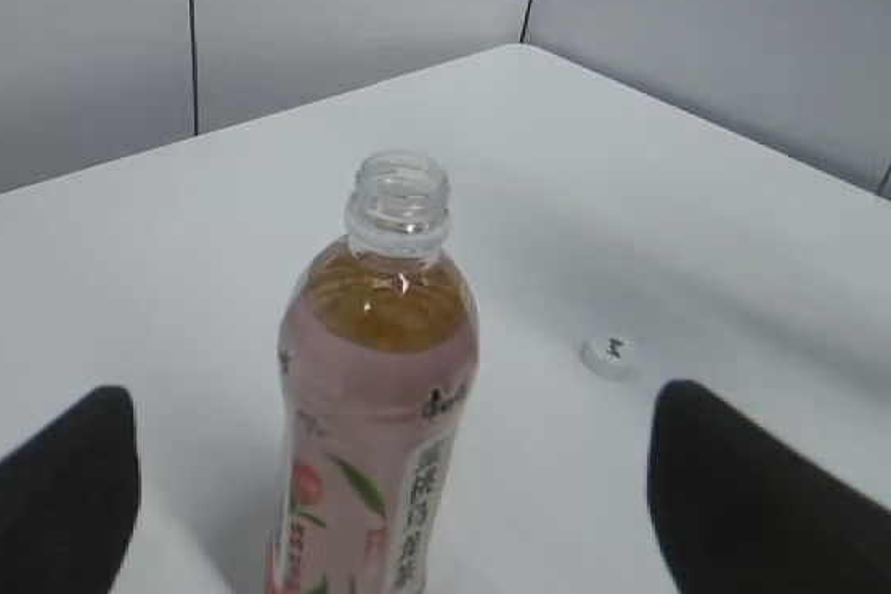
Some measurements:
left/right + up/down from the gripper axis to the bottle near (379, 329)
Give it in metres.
0.003 m to the left, 0.039 m down
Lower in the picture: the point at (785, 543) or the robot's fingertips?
the point at (785, 543)
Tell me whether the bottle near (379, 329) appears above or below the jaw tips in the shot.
above
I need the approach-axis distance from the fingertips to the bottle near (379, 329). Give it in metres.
0.101 m
